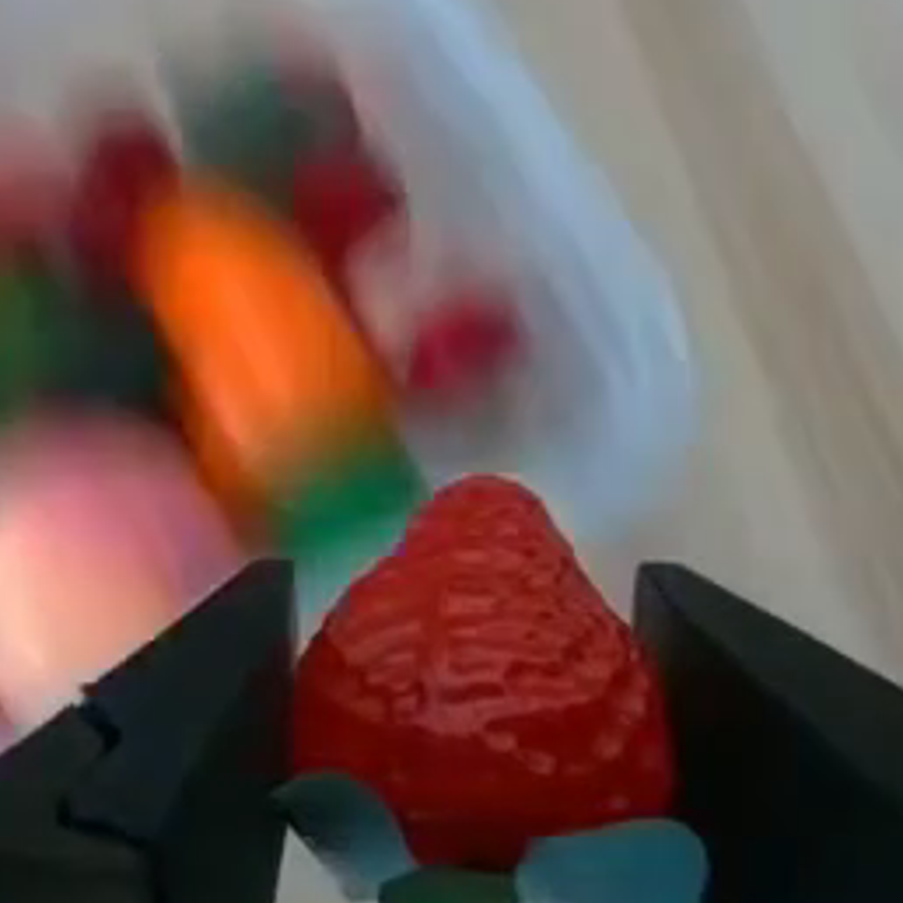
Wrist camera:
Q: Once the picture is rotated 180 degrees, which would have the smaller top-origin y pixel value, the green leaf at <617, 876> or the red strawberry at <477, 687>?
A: The green leaf.
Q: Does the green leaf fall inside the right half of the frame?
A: Yes.
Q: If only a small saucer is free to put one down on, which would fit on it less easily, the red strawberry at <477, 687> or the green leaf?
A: The red strawberry.
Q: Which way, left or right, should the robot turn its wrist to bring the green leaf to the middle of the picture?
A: Right.
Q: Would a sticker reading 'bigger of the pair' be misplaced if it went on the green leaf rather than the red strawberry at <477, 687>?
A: Yes.
